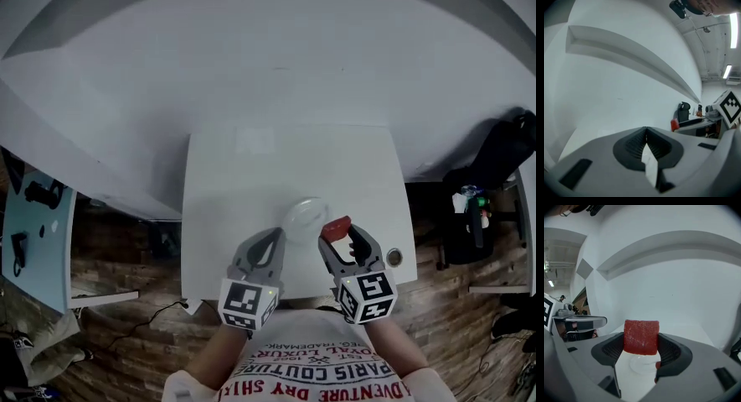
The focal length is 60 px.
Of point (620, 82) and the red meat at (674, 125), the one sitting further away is point (620, 82).
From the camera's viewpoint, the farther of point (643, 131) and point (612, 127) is point (612, 127).
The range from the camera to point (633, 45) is 37.0 centimetres.
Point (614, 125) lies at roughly 45.1 centimetres from the camera.
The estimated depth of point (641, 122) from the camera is 59.7 centimetres.
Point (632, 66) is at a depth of 49.9 centimetres.
